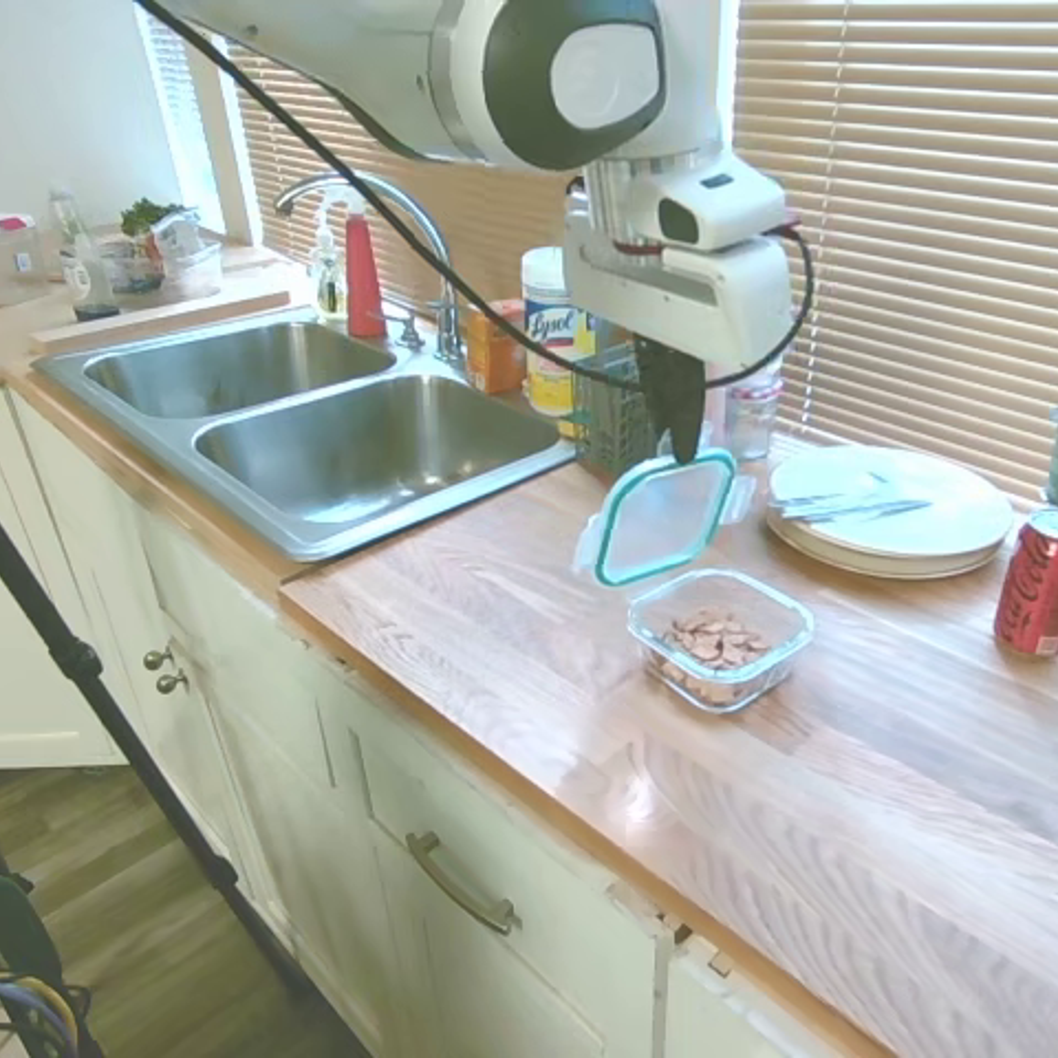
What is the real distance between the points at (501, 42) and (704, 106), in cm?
14.1
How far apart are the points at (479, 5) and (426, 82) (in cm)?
5.1
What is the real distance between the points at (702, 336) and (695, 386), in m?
0.070
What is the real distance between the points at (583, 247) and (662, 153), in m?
0.131
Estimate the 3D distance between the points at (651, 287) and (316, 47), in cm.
23.2
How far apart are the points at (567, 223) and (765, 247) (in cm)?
17.6
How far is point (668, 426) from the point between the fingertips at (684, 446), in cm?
2.5
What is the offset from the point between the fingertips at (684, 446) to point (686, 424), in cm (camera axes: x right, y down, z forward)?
0.0, -1.4, -2.5
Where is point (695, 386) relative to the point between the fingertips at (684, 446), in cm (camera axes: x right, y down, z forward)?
0.5, -3.8, -4.3
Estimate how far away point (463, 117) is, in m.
0.430
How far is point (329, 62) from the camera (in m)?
0.455
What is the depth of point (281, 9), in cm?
42.4
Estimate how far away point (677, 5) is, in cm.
45.2
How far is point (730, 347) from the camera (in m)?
0.524
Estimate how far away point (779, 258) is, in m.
0.501
